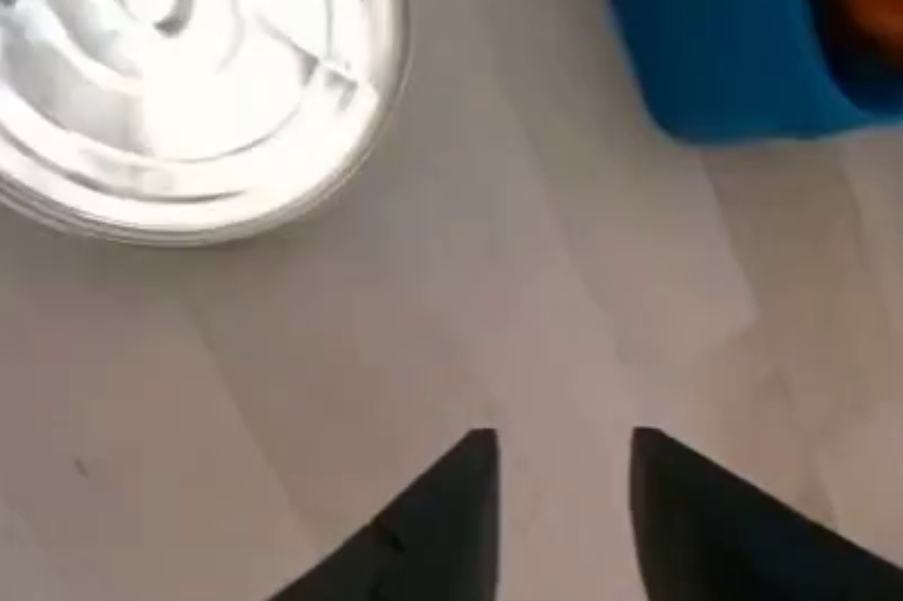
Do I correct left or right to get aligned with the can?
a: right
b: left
b: left

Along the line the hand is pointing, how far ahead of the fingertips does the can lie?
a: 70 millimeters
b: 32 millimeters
a: 70 millimeters

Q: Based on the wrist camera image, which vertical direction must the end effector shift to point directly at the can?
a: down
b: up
b: up

